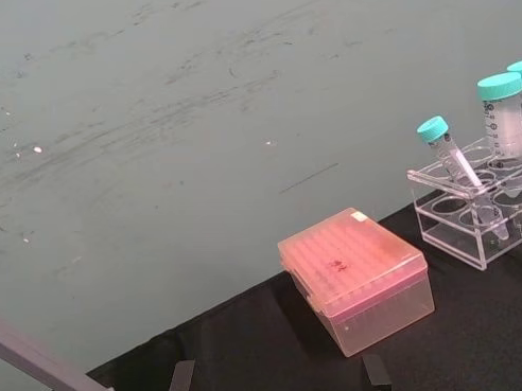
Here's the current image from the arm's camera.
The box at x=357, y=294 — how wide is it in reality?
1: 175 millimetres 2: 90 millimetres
2
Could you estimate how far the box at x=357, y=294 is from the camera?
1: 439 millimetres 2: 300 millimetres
2
